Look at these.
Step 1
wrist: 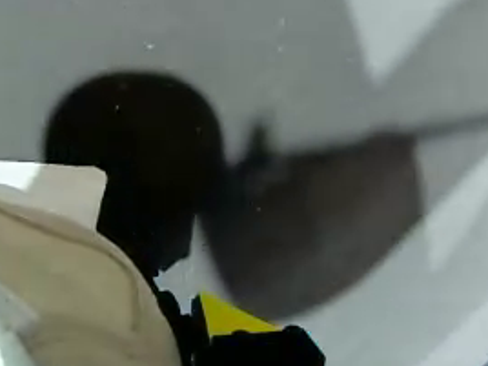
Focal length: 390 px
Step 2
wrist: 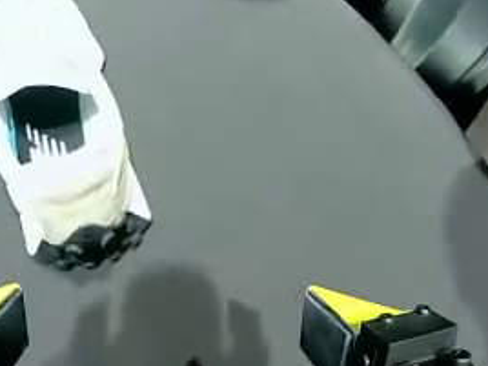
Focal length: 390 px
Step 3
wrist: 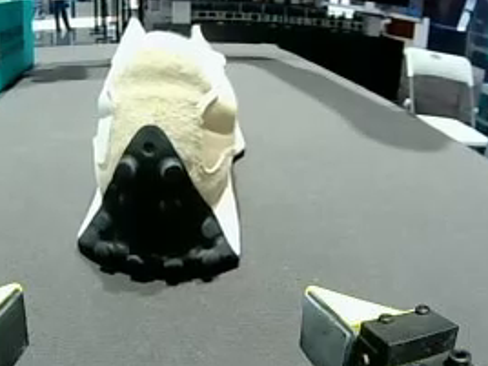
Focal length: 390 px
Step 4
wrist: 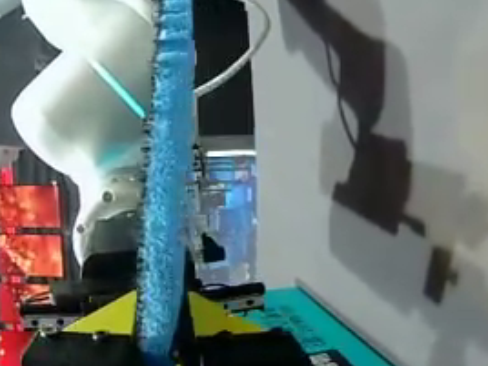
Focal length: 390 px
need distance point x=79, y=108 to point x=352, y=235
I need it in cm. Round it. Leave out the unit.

36

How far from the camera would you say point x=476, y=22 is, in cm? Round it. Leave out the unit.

25

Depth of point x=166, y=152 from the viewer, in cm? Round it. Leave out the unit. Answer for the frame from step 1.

15

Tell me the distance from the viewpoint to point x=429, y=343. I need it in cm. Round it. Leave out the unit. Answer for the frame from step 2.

7

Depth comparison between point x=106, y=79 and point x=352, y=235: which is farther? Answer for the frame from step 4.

point x=352, y=235

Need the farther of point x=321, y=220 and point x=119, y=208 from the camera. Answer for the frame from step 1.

point x=321, y=220

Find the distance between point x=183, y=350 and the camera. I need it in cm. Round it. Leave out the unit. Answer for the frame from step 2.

25

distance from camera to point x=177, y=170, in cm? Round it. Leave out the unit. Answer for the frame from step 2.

30

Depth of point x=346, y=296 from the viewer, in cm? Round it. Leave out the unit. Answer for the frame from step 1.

20

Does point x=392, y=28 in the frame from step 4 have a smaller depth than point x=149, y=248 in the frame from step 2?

no

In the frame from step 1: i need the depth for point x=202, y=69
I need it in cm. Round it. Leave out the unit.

14

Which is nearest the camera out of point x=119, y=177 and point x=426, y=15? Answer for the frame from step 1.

point x=119, y=177

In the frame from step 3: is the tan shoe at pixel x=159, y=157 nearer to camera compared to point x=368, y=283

yes

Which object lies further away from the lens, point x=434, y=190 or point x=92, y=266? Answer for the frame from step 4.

point x=434, y=190

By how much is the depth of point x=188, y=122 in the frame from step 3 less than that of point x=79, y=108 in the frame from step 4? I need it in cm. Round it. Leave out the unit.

13

